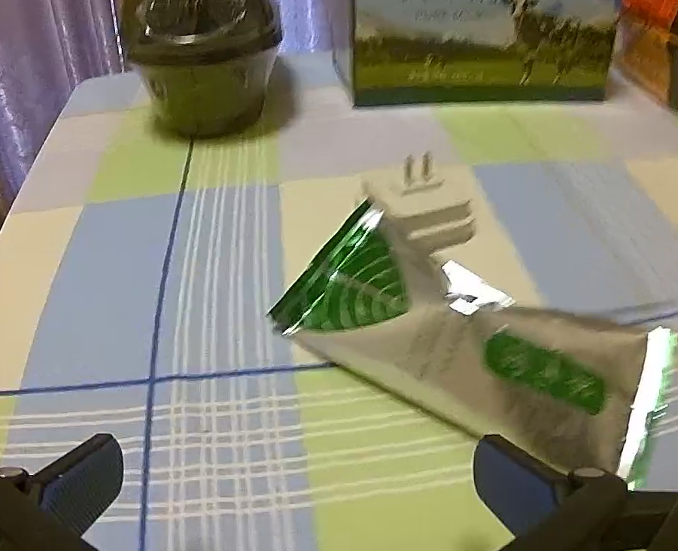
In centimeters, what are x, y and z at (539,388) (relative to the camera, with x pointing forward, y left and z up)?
(22.7, -8.7, -4.7)

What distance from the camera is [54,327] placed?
11.43 inches

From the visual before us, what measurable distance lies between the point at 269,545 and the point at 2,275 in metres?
0.253

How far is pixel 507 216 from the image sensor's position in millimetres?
373

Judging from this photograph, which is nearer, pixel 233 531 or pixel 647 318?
pixel 233 531

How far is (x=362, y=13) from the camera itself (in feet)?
1.426

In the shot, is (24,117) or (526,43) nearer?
(526,43)

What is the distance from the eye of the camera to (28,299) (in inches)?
12.10

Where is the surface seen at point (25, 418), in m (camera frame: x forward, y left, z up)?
(0.244, 0.156, -0.070)

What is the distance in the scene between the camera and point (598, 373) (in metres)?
0.229

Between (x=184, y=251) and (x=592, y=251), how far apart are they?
264 mm

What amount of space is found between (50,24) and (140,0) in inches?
42.52

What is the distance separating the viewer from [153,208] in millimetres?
377

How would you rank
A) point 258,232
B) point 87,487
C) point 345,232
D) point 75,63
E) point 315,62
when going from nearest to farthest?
point 87,487 → point 345,232 → point 258,232 → point 315,62 → point 75,63

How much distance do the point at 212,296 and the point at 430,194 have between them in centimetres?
14.4

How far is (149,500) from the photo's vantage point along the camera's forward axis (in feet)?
0.710

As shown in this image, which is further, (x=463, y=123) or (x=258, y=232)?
(x=463, y=123)

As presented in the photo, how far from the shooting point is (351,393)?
26.3 cm

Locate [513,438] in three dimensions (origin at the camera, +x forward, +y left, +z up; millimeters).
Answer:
(231, -77, -70)

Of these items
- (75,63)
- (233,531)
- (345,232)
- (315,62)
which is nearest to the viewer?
(233,531)

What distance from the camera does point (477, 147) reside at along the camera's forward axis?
1.463 feet

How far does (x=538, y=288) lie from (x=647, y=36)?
0.412 metres

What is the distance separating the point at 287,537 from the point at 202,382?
0.304 ft
